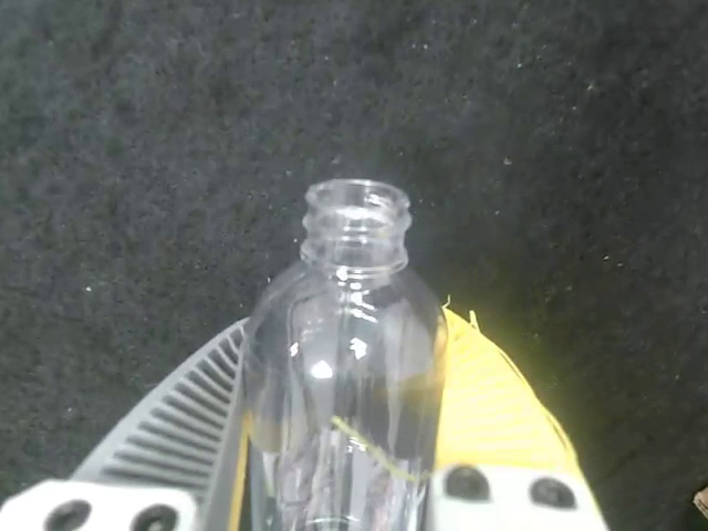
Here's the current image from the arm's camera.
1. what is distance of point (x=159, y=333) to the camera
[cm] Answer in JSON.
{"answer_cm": 14}
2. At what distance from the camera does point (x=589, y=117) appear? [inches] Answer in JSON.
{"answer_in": 5}
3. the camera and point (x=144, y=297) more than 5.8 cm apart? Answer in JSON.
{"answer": true}
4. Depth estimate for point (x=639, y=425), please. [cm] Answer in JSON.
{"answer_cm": 16}
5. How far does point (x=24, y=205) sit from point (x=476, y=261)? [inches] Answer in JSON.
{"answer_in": 5}
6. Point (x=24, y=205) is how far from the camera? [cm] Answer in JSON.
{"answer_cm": 13}
